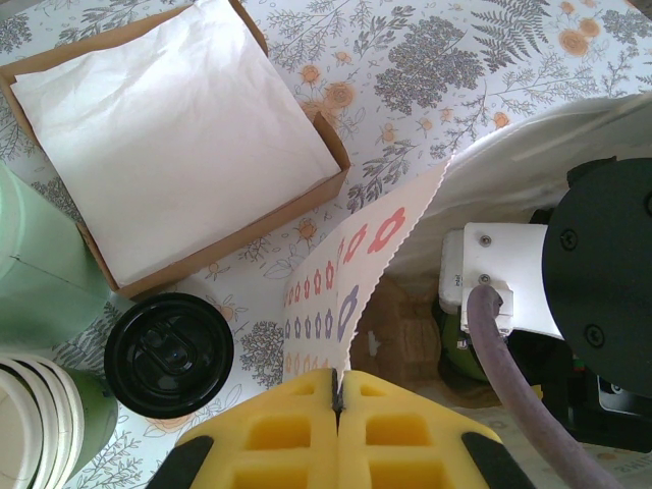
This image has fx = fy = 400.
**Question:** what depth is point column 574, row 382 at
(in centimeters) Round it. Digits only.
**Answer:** 19

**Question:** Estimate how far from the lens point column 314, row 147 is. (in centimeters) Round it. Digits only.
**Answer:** 34

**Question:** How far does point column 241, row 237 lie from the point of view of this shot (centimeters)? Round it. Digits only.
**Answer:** 33

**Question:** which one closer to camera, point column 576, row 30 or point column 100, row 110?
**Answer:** point column 100, row 110

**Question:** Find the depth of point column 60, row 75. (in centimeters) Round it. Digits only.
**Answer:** 32

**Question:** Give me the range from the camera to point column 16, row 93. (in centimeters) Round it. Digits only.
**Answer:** 31

